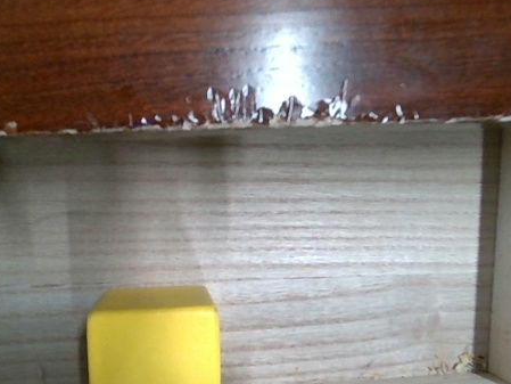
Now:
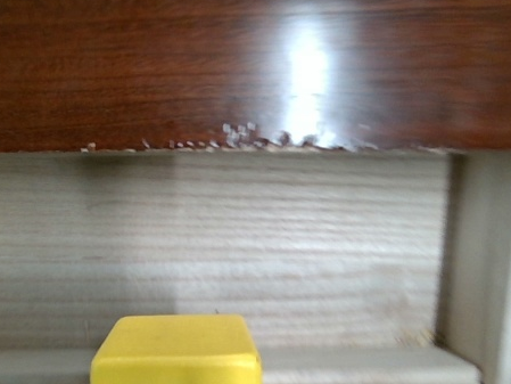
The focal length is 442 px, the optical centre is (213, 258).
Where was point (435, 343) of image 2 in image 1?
[477, 371]
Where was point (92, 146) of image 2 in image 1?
[12, 126]
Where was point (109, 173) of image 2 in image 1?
[61, 177]
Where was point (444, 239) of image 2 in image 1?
[481, 242]
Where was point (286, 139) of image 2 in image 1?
[294, 108]
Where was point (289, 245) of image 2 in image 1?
[293, 258]
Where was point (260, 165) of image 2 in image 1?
[252, 160]
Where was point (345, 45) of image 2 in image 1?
out of view
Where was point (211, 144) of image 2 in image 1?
[188, 118]
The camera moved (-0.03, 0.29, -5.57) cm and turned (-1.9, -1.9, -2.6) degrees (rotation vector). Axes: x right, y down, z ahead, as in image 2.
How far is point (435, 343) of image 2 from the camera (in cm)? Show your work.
Same point in image 1: (477, 371)
Lens distortion: small
Corrected for the turn = (477, 371) rotated by (1.9, 1.9, 2.6) degrees = (490, 370)
Disparity in x = 490 − 435 = 55 px
Pixels from centre = 490 − 213 = 277 px
Depth = (focal length × move right − pixels from centre × move ahead) / disparity = (442 × (-0.03) − 277 × (-5.57)) / 55 = (-13.26 − (-1542.89)) / 55 = 1529.63 / 55 = 27.8 cm
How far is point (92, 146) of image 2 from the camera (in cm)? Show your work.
Same point in image 1: (12, 126)
Lens distortion: small
Corrected for the turn = (12, 126) rotated by (1.9, 1.9, 2.6) degrees = (34, 103)
Disparity in x = 34 − 92 = -58 px
Pixels from centre = 34 − 213 = -179 px
Depth = (focal length × move right − pixels from centre × move ahead) / disparity = (442 × (-0.03) − (-179) × (-5.57)) / (-58) = (-13.26 − 997.03) / (-58) = -1010.29 / (-58) = 17.4 cm
